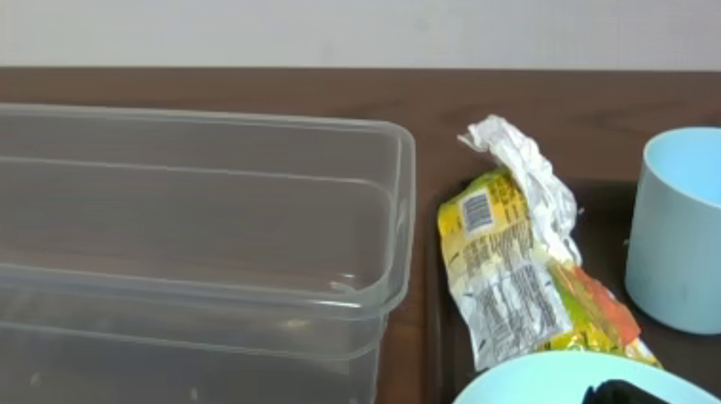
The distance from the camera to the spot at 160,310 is 222 millimeters.
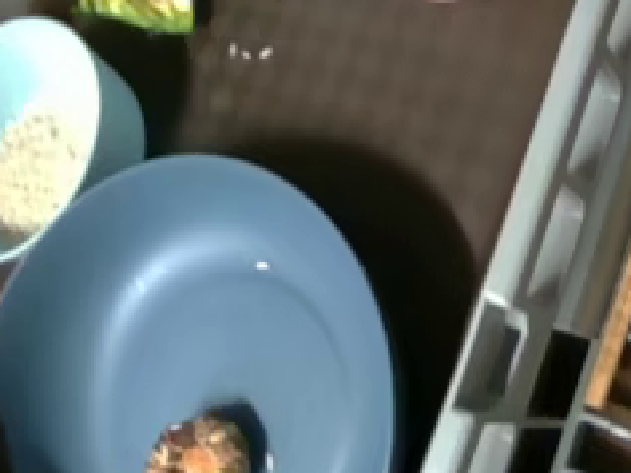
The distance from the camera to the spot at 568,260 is 263 millimeters.
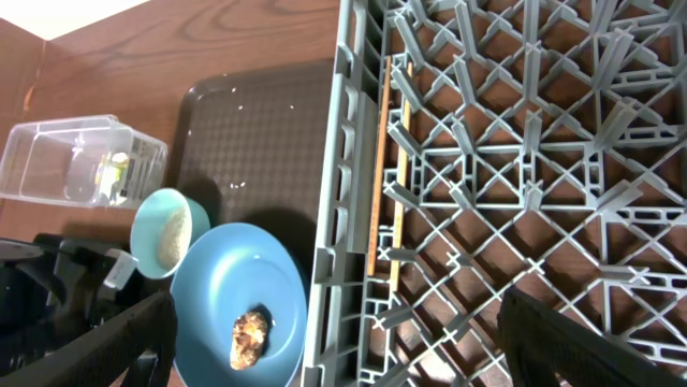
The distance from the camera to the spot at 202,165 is 518 millimeters.
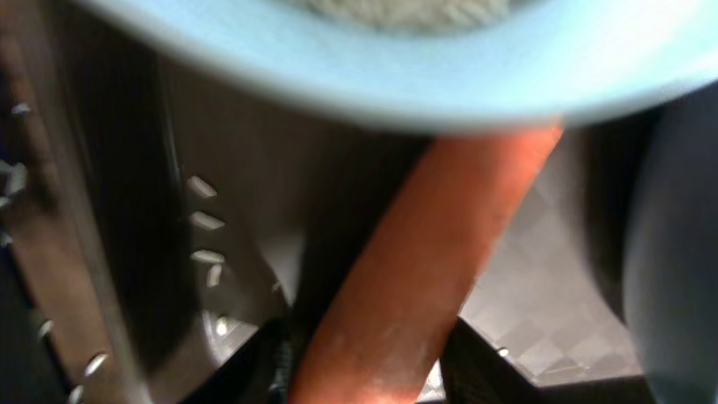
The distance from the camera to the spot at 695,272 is 67 millimeters.
